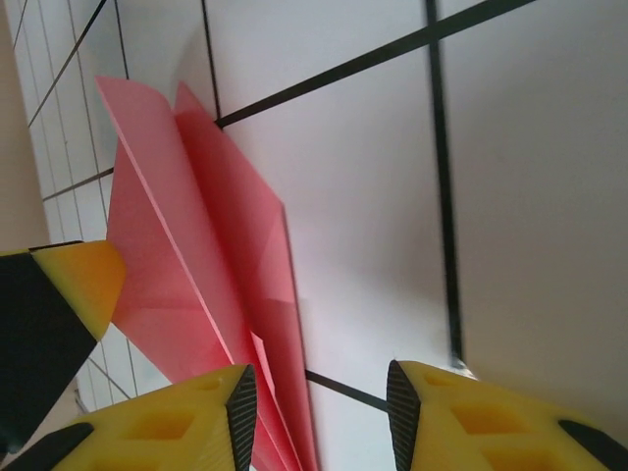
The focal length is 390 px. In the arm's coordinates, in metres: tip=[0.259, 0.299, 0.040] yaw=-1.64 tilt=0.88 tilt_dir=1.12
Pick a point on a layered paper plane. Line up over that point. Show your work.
Layered paper plane: at (197, 230)
Spot straight below the gripper: (396, 346)
Error right in the image ≈ -0.079 m
Error up in the image ≈ 0.029 m
Image right, in the arm's axes = (cos(yaw), sin(yaw)) = (cos(-1.64), sin(-1.64)) = (-0.069, -0.998)
Image up, in the arm's axes = (-sin(yaw), cos(yaw)) = (0.998, -0.069)
Move = error right × image right + error up × image up = -0.079 × (-0.069, -0.998) + 0.029 × (0.998, -0.069) = (0.034, 0.077) m
Goal = tip + move = (0.259, 0.299) + (0.034, 0.077) = (0.293, 0.376) m
Length of the move = √(0.034² + 0.077²) = 0.084 m
Already lined up (within 0.02 m)? 0.084 ≥ 0.02, so no
